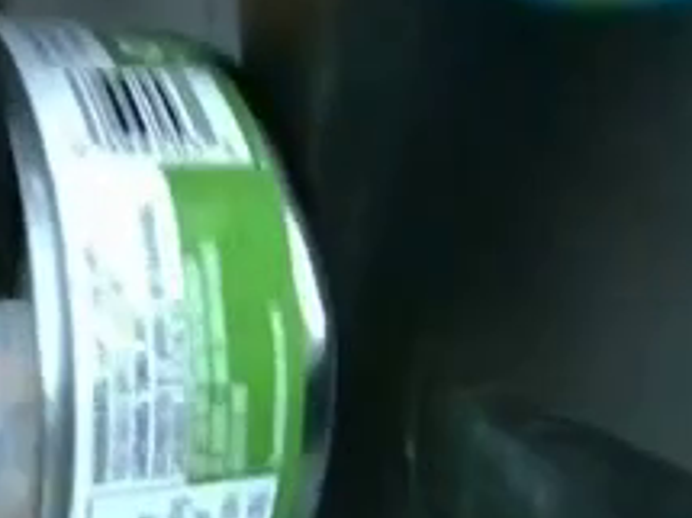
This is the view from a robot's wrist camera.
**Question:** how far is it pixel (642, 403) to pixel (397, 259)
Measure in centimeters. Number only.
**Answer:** 4.5

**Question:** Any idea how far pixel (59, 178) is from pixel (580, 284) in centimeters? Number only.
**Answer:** 10.9

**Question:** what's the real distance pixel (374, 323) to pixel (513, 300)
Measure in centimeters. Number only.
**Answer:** 2.3

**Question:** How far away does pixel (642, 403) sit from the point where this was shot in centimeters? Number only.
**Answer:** 18.1

